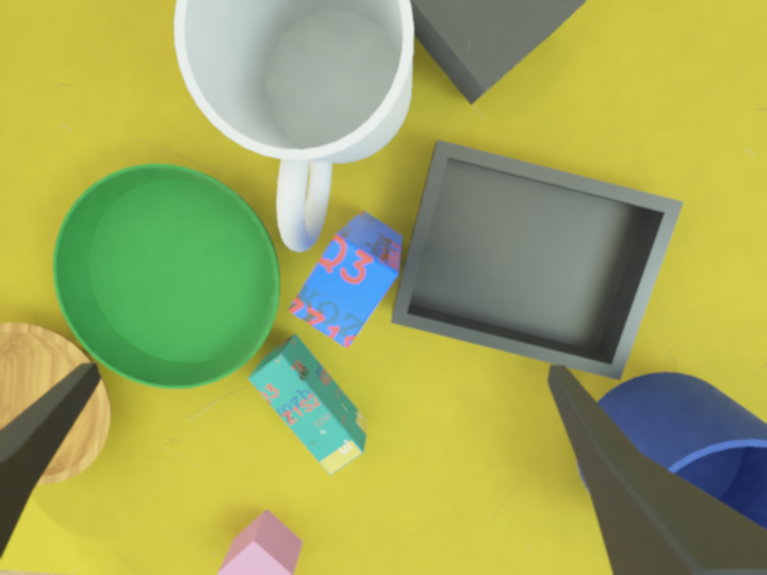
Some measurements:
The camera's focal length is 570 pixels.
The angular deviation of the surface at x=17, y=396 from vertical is 90°.
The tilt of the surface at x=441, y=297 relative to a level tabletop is 0°.
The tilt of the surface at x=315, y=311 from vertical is 90°.
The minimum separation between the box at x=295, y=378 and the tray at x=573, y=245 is 49 millimetres.
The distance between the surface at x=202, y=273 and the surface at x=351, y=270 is 138 millimetres.
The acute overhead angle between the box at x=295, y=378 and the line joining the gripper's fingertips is 52°.
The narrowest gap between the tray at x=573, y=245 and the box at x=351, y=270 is 4 millimetres.
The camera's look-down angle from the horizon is 78°.
